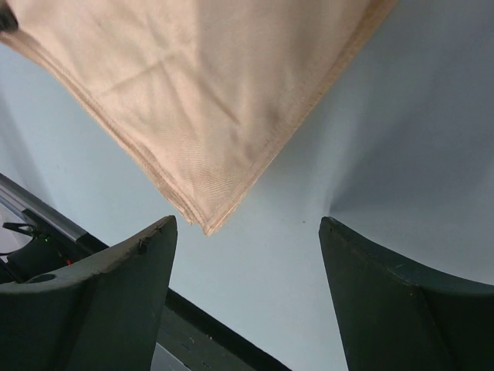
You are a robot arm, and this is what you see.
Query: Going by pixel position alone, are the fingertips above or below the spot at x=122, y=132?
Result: below
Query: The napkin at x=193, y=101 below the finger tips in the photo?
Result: no
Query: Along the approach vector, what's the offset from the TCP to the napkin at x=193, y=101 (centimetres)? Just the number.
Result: 6.1
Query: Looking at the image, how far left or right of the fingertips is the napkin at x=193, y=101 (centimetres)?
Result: left 3.1
